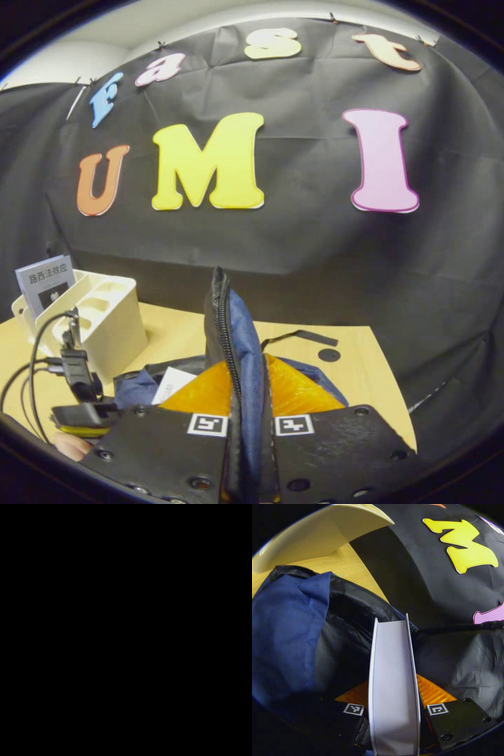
Please report the distance between the lens and the white book at pixel <392, 686>. Use m.
approx. 0.089 m

How far apart are the white book at pixel <392, 686> and the spot at <349, 597> in real space, point to point in m?
approx. 0.123 m

What distance separates the spot at <341, 561> from the camera in m?
approx. 0.243 m

Check whether the distance from the camera to the spot at <405, 655> exceeds 0.2 m. Reply YES or NO.
NO

Is the spot at <362, 688> less than 0.2 m away from where the picture was taken? Reply YES or NO.
YES

